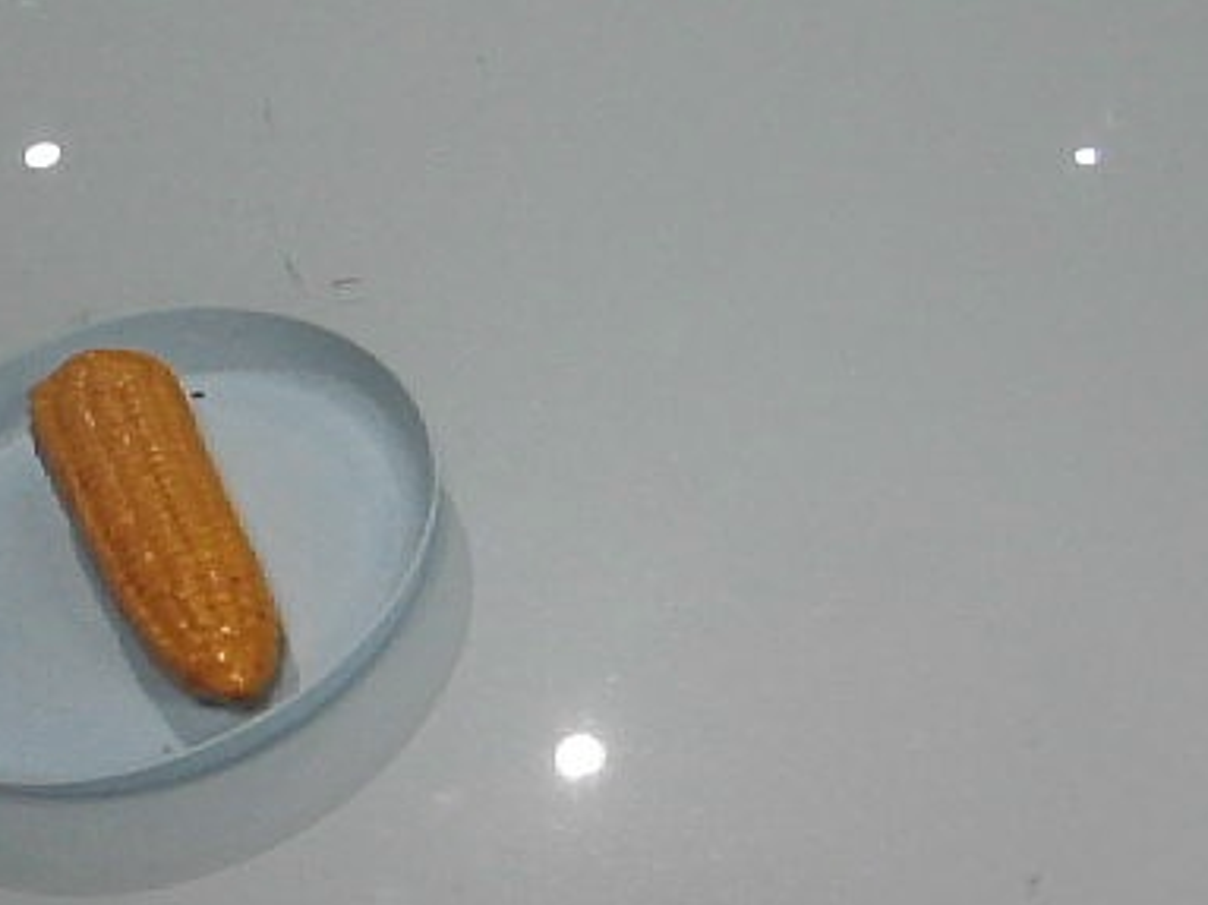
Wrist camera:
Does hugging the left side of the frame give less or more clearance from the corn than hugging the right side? less
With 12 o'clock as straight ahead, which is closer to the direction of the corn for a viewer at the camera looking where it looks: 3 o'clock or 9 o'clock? 9 o'clock
